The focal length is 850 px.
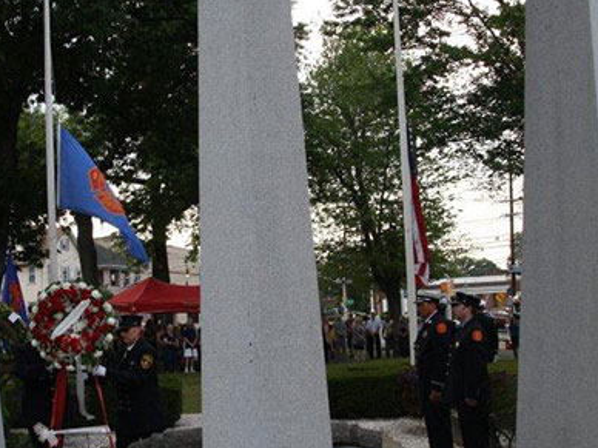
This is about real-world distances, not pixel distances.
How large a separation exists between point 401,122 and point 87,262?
61.0 ft

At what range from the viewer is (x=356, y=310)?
72.1 meters

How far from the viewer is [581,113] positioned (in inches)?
231

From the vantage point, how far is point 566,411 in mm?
5805

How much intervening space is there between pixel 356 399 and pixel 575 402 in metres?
12.0

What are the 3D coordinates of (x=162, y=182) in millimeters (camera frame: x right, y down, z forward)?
(-4984, -1510, 30690)

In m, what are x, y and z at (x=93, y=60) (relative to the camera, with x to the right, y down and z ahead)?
(-5.98, -4.74, 24.47)

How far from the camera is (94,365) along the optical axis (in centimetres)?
1047

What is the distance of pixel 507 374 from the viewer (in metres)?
12.7

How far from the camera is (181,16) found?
23652 mm

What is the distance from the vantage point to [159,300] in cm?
2502

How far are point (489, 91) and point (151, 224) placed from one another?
14.8m

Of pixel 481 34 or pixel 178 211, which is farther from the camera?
pixel 178 211

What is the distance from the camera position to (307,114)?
34.5m

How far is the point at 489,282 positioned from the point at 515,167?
2948 cm

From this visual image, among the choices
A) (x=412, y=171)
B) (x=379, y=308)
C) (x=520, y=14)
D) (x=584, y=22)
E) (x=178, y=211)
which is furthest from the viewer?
(x=379, y=308)

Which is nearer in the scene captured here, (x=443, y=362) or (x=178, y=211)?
(x=443, y=362)

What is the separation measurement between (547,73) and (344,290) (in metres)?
53.8

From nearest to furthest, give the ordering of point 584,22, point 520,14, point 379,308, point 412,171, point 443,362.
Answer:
point 584,22, point 443,362, point 412,171, point 520,14, point 379,308

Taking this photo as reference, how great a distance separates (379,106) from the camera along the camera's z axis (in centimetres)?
3320

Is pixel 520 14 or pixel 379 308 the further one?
pixel 379 308

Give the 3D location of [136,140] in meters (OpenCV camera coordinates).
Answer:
(-5.62, -2.87, 29.07)

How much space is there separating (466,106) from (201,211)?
83.0ft
